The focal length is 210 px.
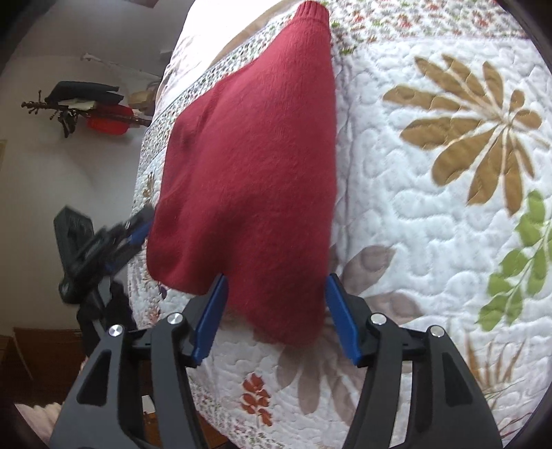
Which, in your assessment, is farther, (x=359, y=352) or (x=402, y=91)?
(x=402, y=91)

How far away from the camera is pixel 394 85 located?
12.1cm

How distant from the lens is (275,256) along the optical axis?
12.6cm

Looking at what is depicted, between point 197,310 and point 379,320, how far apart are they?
0.257 feet

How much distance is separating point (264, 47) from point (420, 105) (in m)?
0.254

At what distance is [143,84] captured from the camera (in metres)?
1.626

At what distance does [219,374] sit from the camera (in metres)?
0.235

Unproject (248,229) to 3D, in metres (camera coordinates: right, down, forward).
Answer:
(-0.018, 0.001, 0.136)

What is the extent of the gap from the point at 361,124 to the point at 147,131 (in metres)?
0.746

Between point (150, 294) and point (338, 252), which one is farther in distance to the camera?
point (150, 294)

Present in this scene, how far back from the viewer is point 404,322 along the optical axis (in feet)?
0.359

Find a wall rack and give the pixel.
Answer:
(83,113)

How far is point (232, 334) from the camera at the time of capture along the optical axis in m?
0.221

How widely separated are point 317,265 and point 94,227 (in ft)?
7.114

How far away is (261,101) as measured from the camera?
0.134 metres

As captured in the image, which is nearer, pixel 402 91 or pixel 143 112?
pixel 402 91

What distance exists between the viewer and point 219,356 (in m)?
0.234

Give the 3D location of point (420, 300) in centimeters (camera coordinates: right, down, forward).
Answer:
(9.0, 4.6, 10.5)
